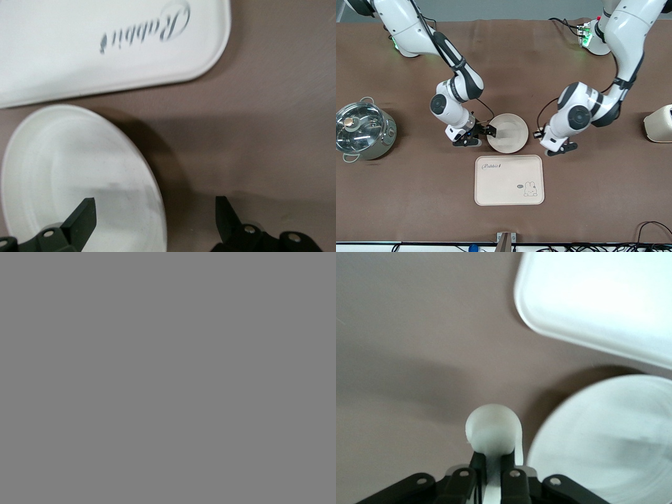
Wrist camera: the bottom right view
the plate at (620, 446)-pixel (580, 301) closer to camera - pixel (580, 301)
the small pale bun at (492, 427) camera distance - 13.9 cm
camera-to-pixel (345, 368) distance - 22.4 cm
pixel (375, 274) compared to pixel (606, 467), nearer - pixel (375, 274)
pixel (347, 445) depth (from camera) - 25.4 cm
